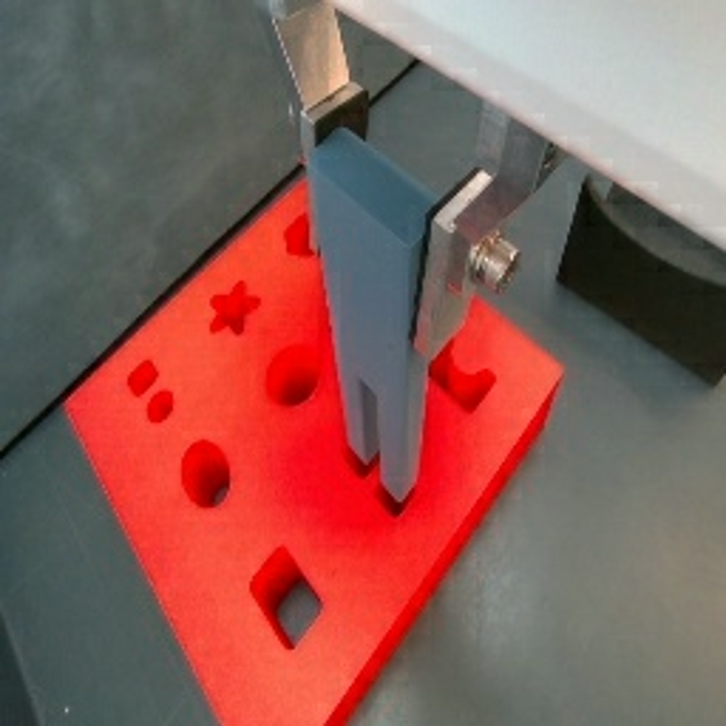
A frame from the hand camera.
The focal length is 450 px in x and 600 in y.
Range to the spot at pixel 509,58, in metres? Round it. Return JSON.
Answer: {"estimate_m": 0.07}
Am I right that the spot at pixel 622,452 is closer to the camera than the spot at pixel 233,659, or not? Return JSON.
Answer: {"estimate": false}
Looking at this photo, what's the depth of the spot at pixel 463,353, in metres? Round it. Return JSON.
Answer: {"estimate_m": 0.27}
How far does the camera sit from the spot at pixel 75,560, in metres? Round it. Return JSON.
Answer: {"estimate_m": 0.30}
depth from camera for the spot at pixel 494,653
Measure in metres. Round it. Return JSON.
Answer: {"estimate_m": 0.25}
